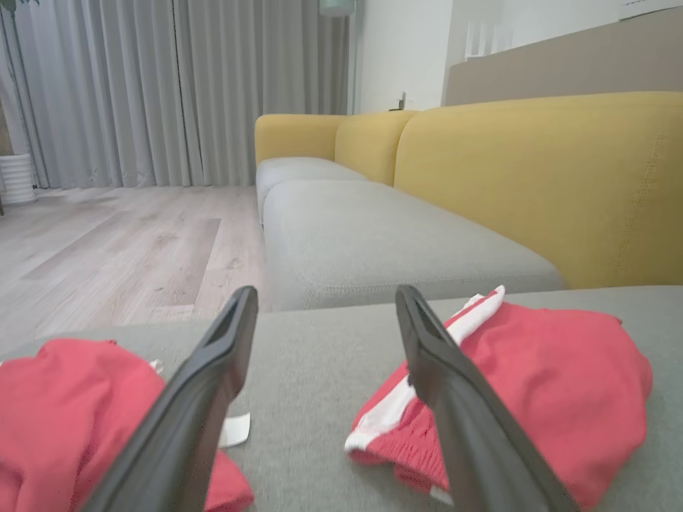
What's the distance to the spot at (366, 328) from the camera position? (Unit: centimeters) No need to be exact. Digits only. 38
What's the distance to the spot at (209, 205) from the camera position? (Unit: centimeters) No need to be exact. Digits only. 256
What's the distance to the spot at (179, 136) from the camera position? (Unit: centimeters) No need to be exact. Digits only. 323
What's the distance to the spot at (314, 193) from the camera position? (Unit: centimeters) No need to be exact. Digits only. 119
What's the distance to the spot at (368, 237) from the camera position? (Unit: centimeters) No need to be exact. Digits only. 75
